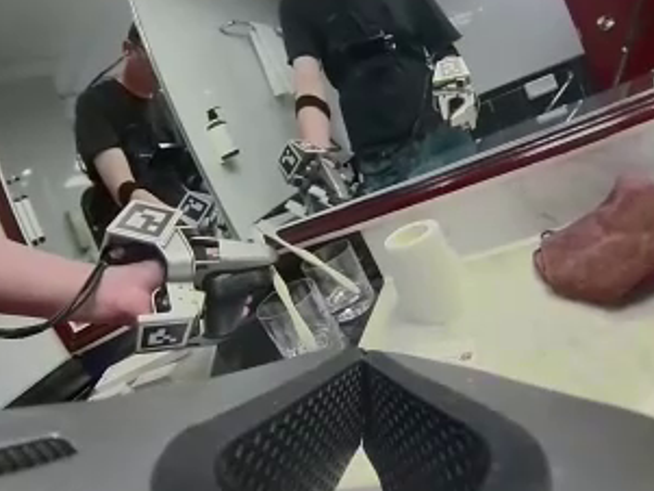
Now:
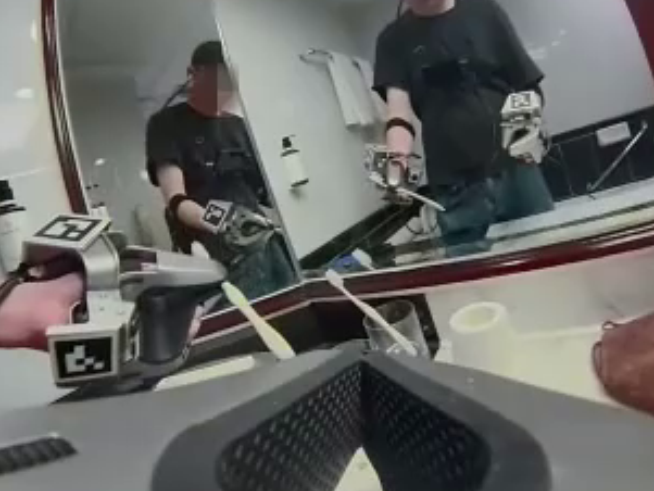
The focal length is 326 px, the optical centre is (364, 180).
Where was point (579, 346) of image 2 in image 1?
[521, 259]
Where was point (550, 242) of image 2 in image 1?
[477, 159]
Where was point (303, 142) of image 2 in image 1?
[229, 113]
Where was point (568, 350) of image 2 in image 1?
[513, 270]
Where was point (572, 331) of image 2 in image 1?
[511, 246]
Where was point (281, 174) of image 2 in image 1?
[209, 149]
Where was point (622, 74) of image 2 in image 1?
[546, 30]
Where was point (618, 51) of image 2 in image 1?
[539, 6]
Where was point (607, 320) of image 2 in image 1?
[544, 230]
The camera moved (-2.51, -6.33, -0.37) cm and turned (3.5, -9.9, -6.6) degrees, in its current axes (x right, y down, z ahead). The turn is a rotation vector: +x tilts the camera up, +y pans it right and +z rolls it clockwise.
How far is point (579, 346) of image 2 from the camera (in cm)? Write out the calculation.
Match in image 1: (521, 259)
Lens distortion: too large to triangulate
Depth ≈ 35.0 cm
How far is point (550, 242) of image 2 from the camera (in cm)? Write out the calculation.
Match in image 1: (477, 159)
Lens distortion: too large to triangulate
Depth ≈ 39.1 cm
